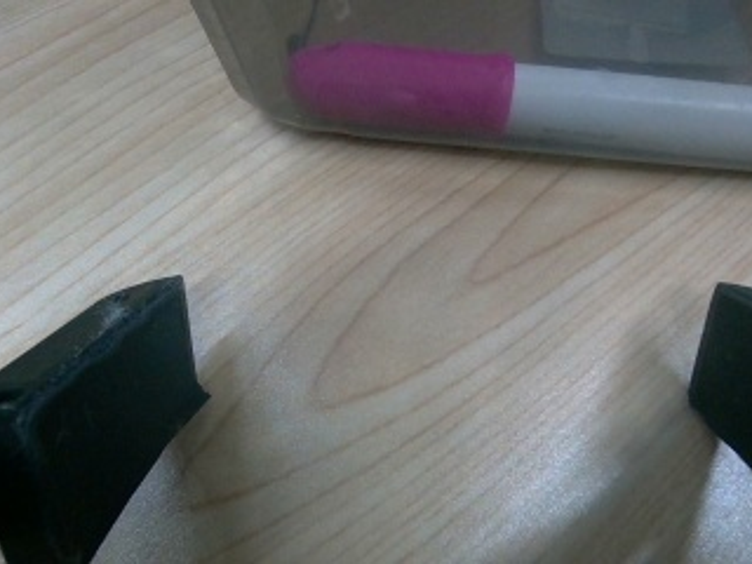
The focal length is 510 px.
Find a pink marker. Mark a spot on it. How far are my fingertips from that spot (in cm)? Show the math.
Where the fingertips would meet: at (438, 316), depth ≈ 11.4 cm
Pink marker: at (403, 90), depth ≈ 10.5 cm
Forward = object depth - fingertip depth = 10.5 - 11.4 = -0.9 cm
Right of the fingertips ≈ -0.8 cm
Down from the fingertips ≈ -4.7 cm
Total distance = sqrt(forward^2 + right^2 + down^2) = sqrt((-0.9)^2 + (-0.8)^2 + (-4.7)^2) = 4.9 cm
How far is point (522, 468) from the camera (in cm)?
9.4
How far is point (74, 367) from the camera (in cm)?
6.0
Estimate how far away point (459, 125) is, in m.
0.109
